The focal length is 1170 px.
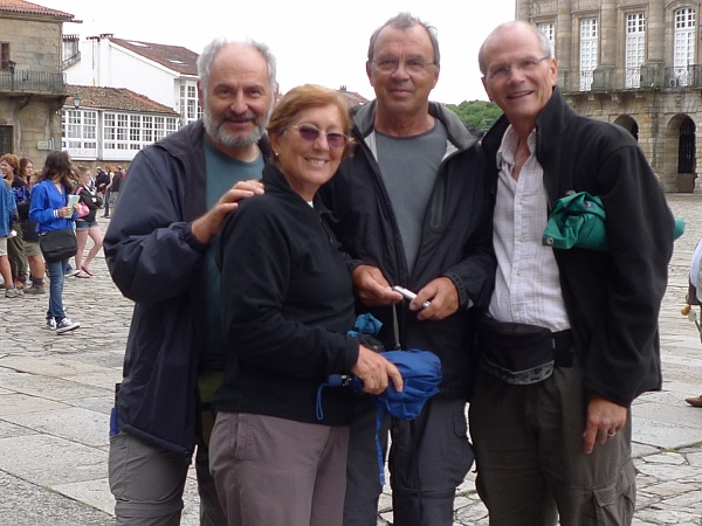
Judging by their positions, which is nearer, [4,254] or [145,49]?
[4,254]

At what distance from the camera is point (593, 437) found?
3597 millimetres

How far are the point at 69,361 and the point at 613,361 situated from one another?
7488 mm

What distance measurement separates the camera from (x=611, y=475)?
12.2 feet

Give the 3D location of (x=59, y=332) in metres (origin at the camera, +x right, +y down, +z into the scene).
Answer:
(-3.04, 0.72, 12.08)

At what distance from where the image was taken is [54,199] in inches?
521

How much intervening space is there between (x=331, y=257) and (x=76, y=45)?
231 feet

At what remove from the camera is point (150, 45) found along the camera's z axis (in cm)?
7270

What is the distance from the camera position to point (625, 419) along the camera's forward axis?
11.9 ft

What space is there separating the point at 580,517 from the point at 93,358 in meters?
7.42

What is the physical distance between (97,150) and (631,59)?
27984 millimetres

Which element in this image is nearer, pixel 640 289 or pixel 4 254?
pixel 640 289

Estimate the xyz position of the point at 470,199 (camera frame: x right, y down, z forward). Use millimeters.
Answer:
(391, -208, 3828)

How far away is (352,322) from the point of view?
11.3ft

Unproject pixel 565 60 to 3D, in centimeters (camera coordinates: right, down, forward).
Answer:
(990, -937, 5421)

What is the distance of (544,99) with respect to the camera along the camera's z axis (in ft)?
12.2

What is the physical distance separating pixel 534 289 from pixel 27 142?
47.5m

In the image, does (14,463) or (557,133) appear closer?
(557,133)

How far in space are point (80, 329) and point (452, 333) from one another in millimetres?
9268

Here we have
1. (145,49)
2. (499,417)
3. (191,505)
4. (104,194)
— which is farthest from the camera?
(145,49)

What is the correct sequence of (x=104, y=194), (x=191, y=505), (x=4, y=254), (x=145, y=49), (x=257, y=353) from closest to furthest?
1. (x=257, y=353)
2. (x=191, y=505)
3. (x=4, y=254)
4. (x=104, y=194)
5. (x=145, y=49)

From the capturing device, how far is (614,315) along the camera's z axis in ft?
11.5

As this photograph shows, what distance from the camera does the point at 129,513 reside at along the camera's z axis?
11.7 feet
